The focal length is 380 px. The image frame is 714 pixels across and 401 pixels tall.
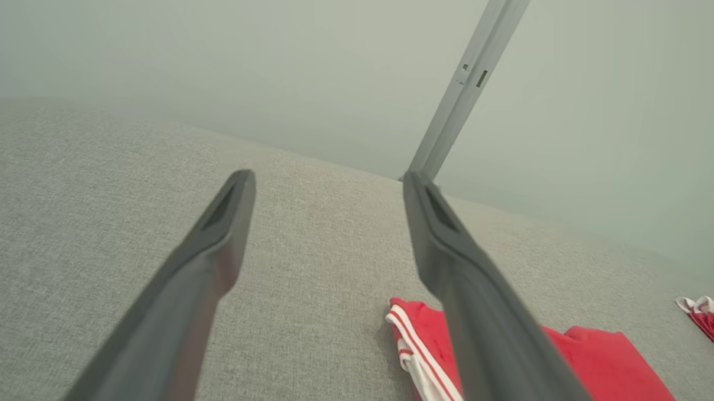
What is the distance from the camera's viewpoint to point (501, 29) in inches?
27.23

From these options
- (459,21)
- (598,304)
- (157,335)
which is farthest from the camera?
(459,21)

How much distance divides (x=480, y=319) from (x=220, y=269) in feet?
0.169

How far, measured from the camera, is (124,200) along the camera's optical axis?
0.290m

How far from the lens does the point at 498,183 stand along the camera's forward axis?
885 millimetres

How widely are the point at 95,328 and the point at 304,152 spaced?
605 mm

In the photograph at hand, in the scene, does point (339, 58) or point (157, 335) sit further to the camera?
point (339, 58)

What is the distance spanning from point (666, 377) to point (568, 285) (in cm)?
10.7

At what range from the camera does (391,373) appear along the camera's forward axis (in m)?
0.258

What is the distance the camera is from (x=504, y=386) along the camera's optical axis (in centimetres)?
6.3

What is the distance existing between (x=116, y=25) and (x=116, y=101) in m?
0.146

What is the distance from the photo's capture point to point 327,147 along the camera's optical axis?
786 mm

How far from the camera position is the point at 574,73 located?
0.756 metres

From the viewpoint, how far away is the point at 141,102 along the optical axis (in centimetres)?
68.6

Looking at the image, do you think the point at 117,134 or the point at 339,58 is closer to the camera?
the point at 117,134

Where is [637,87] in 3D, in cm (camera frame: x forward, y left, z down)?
(78.4, -57.2, -23.2)

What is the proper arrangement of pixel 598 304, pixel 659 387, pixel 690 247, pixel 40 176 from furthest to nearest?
pixel 690 247
pixel 598 304
pixel 659 387
pixel 40 176

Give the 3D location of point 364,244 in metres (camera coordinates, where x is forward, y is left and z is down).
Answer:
(0.354, -0.007, 0.040)

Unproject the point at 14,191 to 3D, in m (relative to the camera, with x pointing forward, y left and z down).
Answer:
(0.259, 0.265, -0.005)

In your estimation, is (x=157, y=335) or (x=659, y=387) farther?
(x=659, y=387)

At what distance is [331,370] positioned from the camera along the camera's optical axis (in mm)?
244

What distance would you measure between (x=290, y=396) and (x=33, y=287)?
0.554 ft

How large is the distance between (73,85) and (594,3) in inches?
39.48
